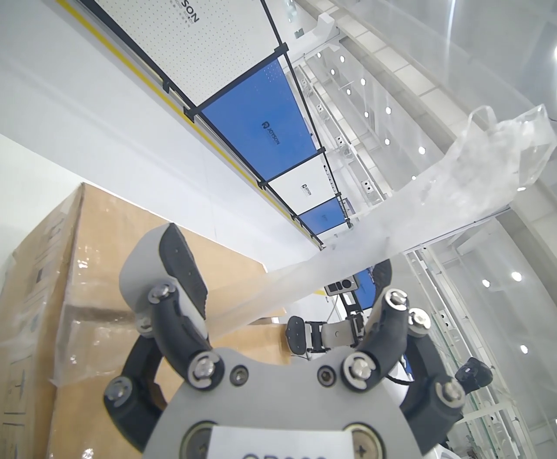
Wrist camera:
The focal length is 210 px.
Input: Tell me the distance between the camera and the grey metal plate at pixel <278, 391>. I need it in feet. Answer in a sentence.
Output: The z-distance from the camera to the grey metal plate at pixel <278, 391> is 0.2 feet.
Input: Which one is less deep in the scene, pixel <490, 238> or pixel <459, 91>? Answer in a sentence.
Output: Depth-wise, of pixel <490, 238> and pixel <459, 91>, the nearer is pixel <459, 91>.
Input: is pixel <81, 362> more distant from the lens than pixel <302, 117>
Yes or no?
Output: no
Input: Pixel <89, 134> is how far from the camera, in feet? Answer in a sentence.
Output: From the lens, pixel <89, 134> is about 3.4 feet away.
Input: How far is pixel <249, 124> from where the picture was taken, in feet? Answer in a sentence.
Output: In camera coordinates, pixel <249, 124> has a depth of 8.1 feet.
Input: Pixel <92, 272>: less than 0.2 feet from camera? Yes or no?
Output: no
